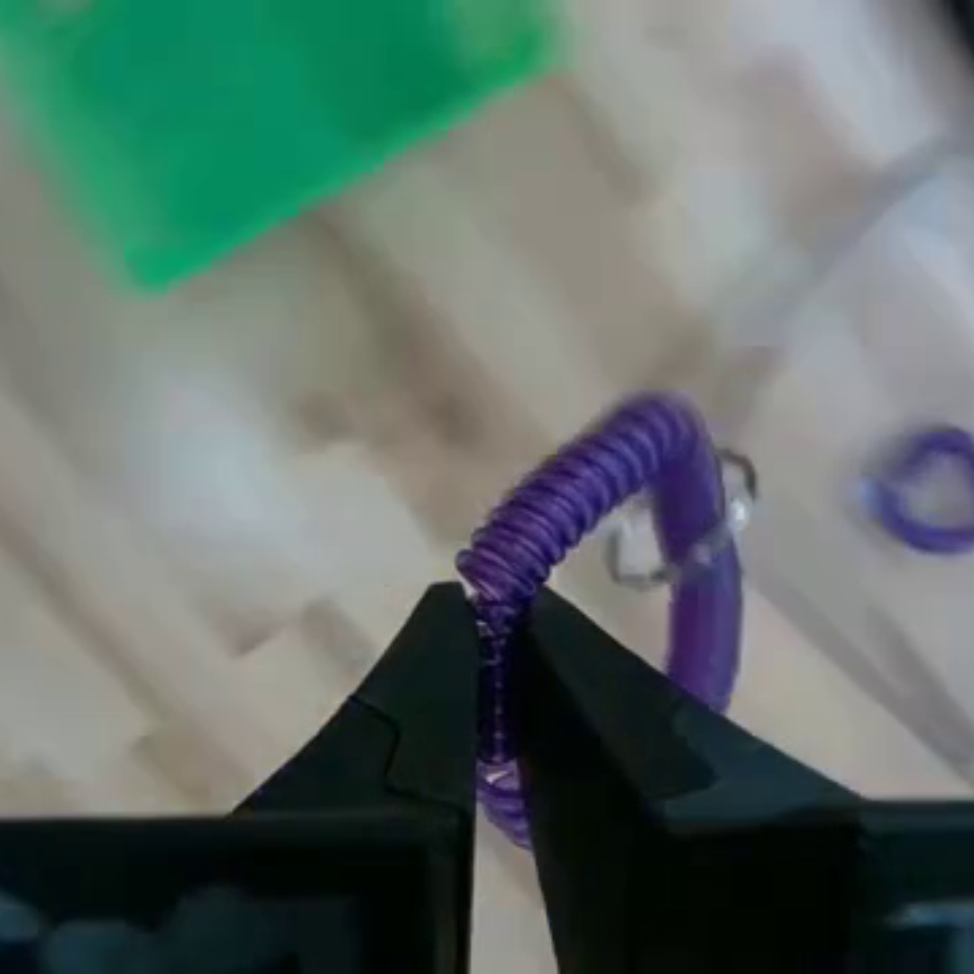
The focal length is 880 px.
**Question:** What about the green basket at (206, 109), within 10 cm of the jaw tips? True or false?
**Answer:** false

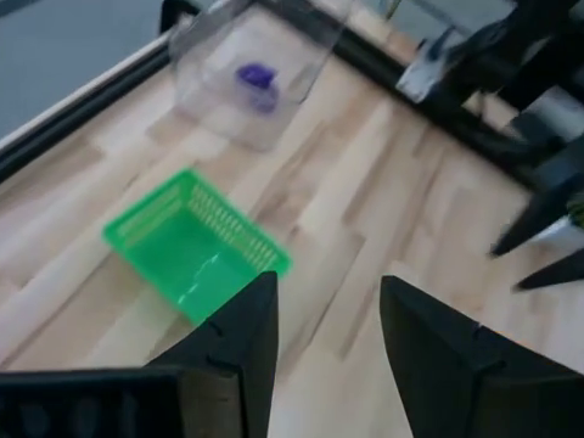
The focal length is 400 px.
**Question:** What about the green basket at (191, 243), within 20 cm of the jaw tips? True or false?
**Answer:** false

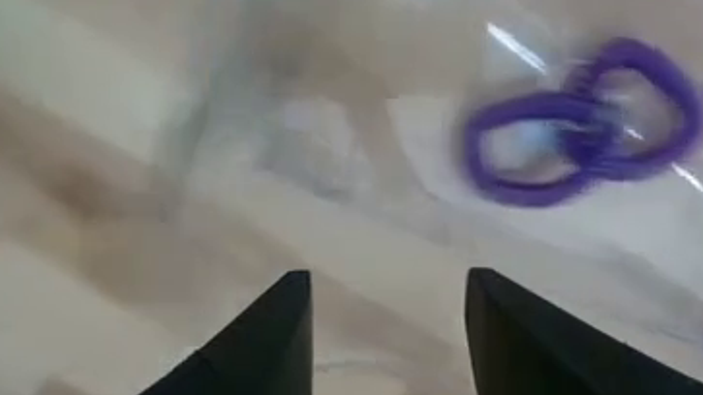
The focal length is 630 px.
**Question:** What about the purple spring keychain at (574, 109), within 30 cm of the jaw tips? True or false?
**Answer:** true

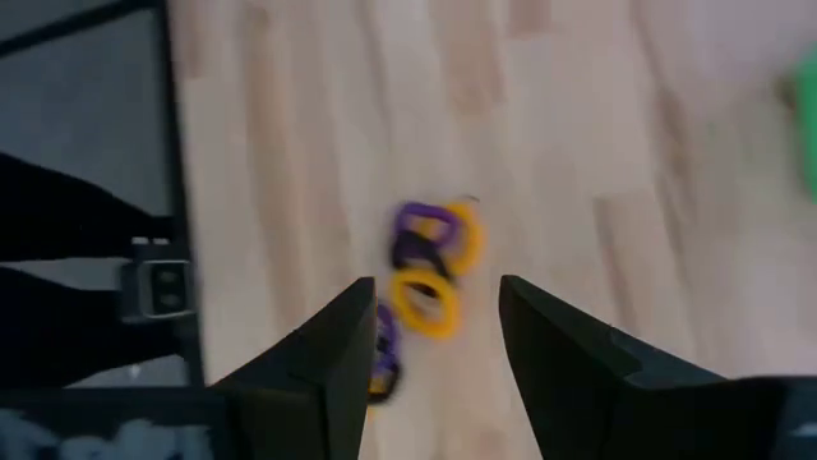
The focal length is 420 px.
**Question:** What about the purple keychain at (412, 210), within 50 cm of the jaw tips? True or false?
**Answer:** true

